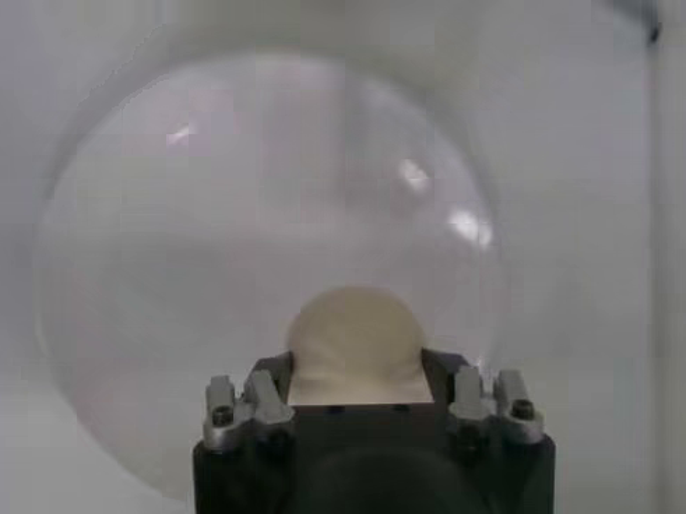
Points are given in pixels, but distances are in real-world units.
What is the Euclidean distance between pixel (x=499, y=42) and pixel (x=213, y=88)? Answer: 23.6 cm
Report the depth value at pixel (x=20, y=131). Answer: 31.3 cm
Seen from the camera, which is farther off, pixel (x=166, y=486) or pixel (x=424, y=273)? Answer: pixel (x=424, y=273)
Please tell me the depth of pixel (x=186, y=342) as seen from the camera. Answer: 32.1 cm
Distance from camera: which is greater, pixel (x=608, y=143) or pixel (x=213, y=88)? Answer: pixel (x=608, y=143)
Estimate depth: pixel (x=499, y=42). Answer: 38.2 cm
